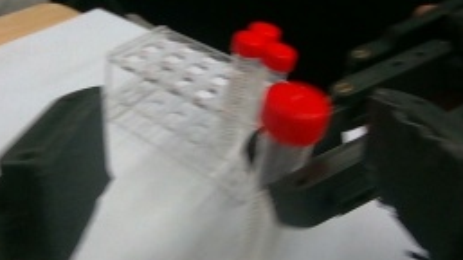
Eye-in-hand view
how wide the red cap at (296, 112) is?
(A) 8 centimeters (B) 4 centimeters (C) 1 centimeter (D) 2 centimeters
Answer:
D
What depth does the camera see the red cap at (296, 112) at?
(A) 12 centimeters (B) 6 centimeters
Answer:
A
